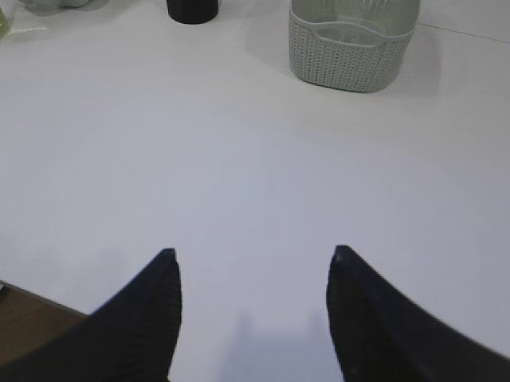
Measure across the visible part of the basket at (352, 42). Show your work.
Actual span ≈ 13.8 cm
Opposite edges: (289, 46), (407, 46)
Span in pixels = 407 - 289 = 118 px
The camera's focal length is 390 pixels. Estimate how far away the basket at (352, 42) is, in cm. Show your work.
Depth = focal length · actual span / span in pixels = 390 · 13.8 / 118 = 45.6 cm
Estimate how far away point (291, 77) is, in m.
0.53
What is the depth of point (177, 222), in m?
0.38
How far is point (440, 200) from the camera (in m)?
0.41
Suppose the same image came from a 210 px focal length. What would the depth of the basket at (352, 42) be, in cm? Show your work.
Depth = focal length · actual span / span in pixels = 210 · 13.8 / 118 = 24.6 cm
